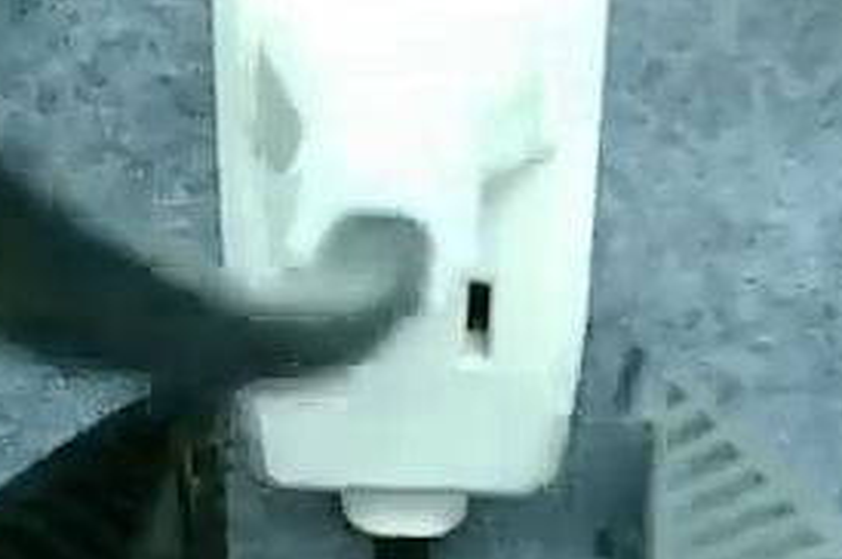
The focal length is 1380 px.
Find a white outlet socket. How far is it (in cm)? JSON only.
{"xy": [407, 139], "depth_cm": 9.2}
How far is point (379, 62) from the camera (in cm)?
9.6
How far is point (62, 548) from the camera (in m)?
0.104
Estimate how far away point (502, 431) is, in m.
0.113
